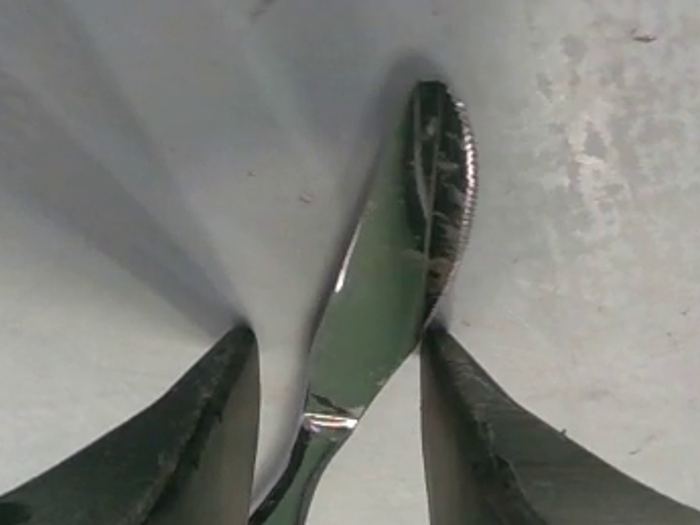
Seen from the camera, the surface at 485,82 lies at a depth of 94 millimeters.
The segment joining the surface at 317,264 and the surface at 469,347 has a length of 38 millimeters.
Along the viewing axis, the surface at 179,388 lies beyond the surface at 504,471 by 26 millimeters.
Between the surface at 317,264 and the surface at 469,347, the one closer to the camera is the surface at 317,264.
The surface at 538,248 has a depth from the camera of 123 millimeters.
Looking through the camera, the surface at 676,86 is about 94 millimeters away.
